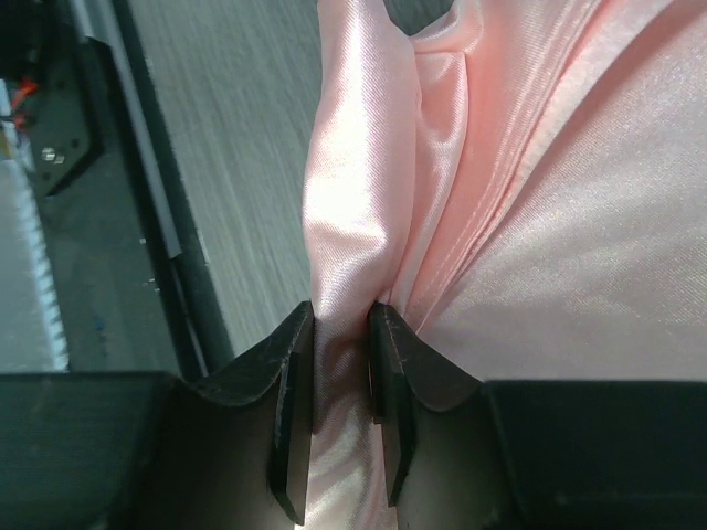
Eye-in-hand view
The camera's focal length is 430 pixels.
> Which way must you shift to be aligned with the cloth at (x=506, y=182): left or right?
The answer is right.
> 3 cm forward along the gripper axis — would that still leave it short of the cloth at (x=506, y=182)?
No.
